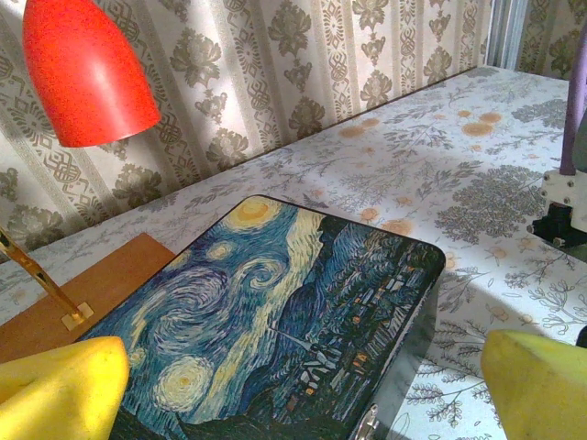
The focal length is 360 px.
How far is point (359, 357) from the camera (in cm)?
18.5
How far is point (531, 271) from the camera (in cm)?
30.7
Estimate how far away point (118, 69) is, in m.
0.266
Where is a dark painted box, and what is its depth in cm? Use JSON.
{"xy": [288, 323], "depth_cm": 21.0}
